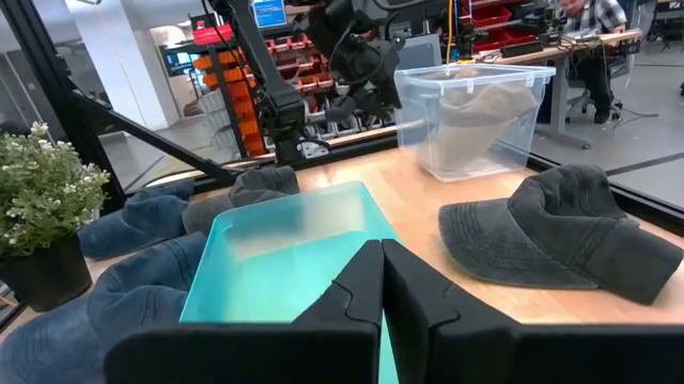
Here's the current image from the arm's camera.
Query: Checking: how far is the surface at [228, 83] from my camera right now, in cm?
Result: 252.0 cm or so.
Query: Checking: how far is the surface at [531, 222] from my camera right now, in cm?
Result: 33.5 cm or so.
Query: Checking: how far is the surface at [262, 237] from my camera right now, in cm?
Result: 44.2 cm or so.
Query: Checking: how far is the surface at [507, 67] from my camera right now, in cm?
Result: 54.9 cm or so.
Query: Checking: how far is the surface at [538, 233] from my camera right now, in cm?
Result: 32.7 cm or so.
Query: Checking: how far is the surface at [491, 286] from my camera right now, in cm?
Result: 32.2 cm or so.
